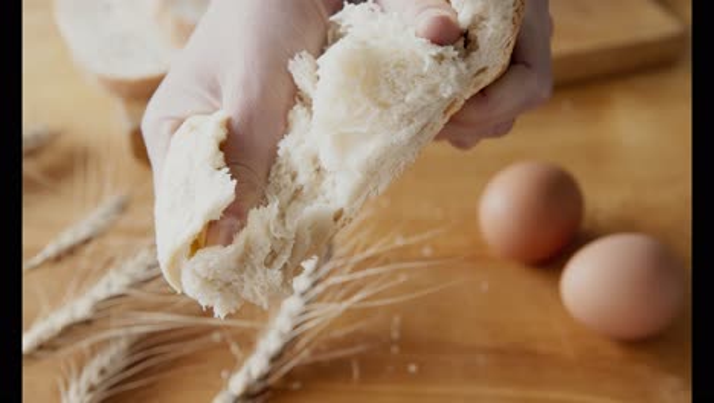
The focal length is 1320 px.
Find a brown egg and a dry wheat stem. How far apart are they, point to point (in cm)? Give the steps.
Brown egg: pixel (624, 286), depth ≈ 58.0 cm
Dry wheat stem: pixel (93, 298), depth ≈ 61.9 cm
Difference across the image ≈ 24.1 cm
Depth difference = 61.9 - 58.0 = 3.9 cm
Total distance = sqrt(difference across the image^2 + depth difference^2) = sqrt(24.1^2 + 3.9^2) = 24.4 cm
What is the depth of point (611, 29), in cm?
73.3
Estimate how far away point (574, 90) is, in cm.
72.9
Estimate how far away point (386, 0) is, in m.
0.494
